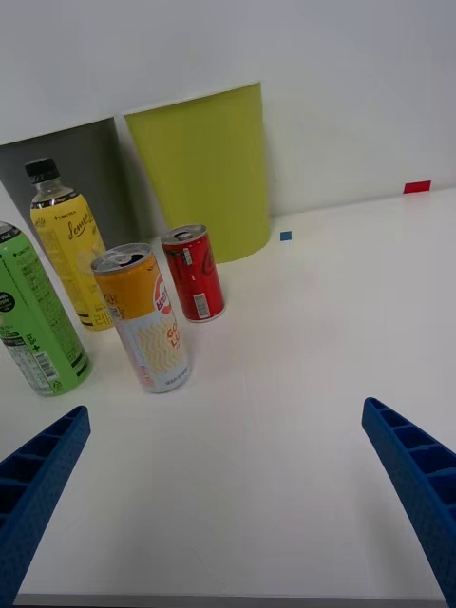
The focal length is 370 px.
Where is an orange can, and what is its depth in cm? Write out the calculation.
Position in the image: (144, 318)
Endpoints: (117, 247), (170, 390)
Apparent size = √((170 − 117)² + (390 − 247)²) = 153 px
Actual size ≈ 14.0 cm
Distance from the camera = focal length × actual size ÷ apparent size = 370 × 14.0 ÷ 153 = 33.9 cm
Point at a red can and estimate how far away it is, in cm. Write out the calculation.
Position in the image: (195, 273)
Endpoints: (181, 227), (209, 320)
Apparent size = √((209 − 181)² + (320 − 227)²) = 97 px
Actual size ≈ 11.3 cm
Distance from the camera = focal length × actual size ÷ apparent size = 370 × 11.3 ÷ 97 = 43.1 cm
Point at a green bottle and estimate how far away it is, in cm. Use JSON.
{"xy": [32, 318], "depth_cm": 33.8}
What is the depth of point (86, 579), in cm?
22.7
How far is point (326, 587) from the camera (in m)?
0.199
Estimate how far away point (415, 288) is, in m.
0.416
